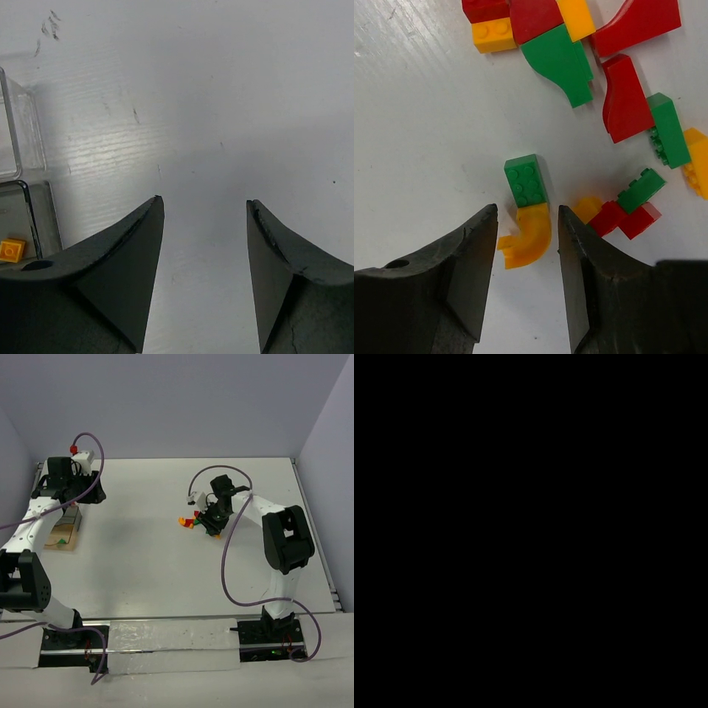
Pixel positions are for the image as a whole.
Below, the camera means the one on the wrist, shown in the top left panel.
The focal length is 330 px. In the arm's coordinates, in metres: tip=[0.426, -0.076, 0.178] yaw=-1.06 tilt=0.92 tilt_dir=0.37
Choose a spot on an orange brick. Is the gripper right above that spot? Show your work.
Orange brick: at (11, 250)
Spot straight below the gripper: (179, 189)
Error right in the picture ≈ -0.142 m
Error up in the picture ≈ -0.052 m
Picture right, in the arm's axes = (cos(yaw), sin(yaw)) = (cos(-1.06), sin(-1.06)) = (0.489, -0.872)
Picture up, in the arm's axes = (-sin(yaw), cos(yaw)) = (0.872, 0.489)
Move = error right × picture right + error up × picture up = -0.142 × (0.489, -0.872) + (-0.052) × (0.872, 0.489) = (-0.115, 0.098) m
New position = tip + move = (0.426, -0.076) + (-0.115, 0.098) = (0.311, 0.022) m
Length of the move = √((-0.115)² + 0.098²) = 0.151 m
Lined up (within 0.02 m)? 0.151 ≥ 0.02, so no
